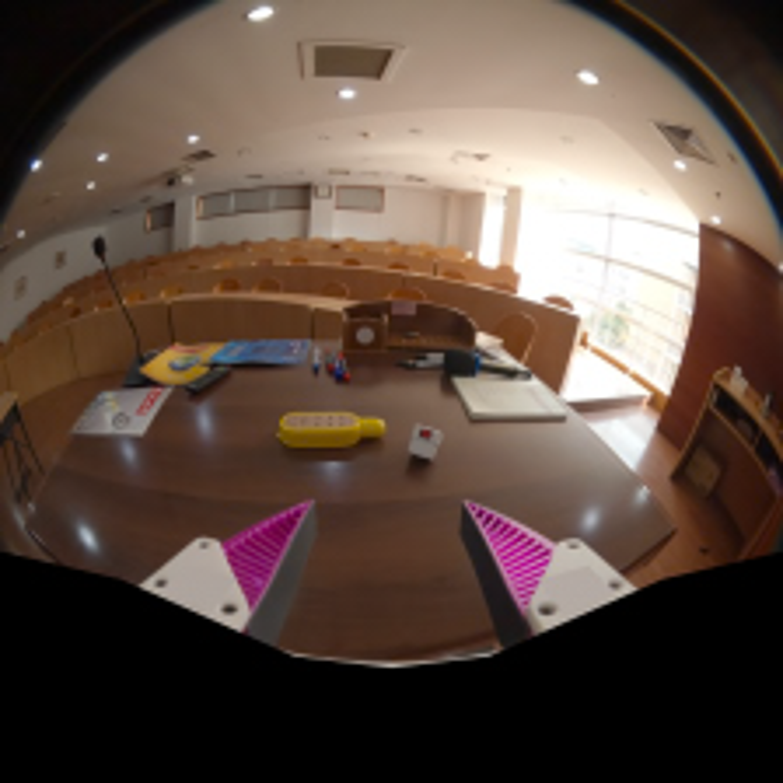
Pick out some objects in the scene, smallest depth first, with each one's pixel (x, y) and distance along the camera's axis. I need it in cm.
small white box: [424, 442], 48.3 cm
yellow bottle: [295, 428], 48.6 cm
black microphone: [134, 375], 61.0 cm
white notebook: [480, 396], 69.1 cm
yellow book: [180, 365], 71.3 cm
blue booklet: [242, 351], 83.2 cm
wooden desk organizer: [372, 326], 85.6 cm
wooden chair: [519, 330], 221.7 cm
wooden chair: [333, 288], 298.7 cm
wooden chair: [267, 284], 313.8 cm

